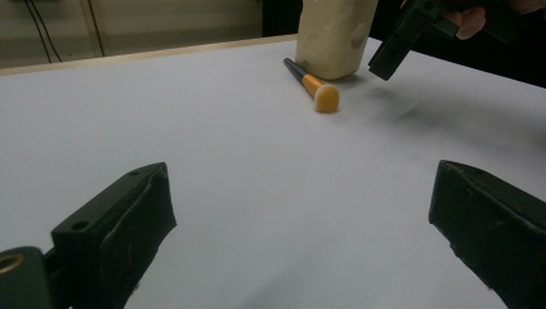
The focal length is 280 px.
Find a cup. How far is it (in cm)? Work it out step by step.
Pixel: (335, 31)
Edge pixels: (297, 31), (365, 42)
Size in pixels = sqrt((365 - 297)**2 + (42 - 31)**2) = 69 px
Actual size ~ 9.7 cm
Distance = focal length * actual size / size in pixels = 280 * 9.7 / 69 = 39.4 cm
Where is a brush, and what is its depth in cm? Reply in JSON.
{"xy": [316, 90], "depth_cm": 34.0}
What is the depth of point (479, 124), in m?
0.341
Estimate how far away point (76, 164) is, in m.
0.215
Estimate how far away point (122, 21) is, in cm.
130.3
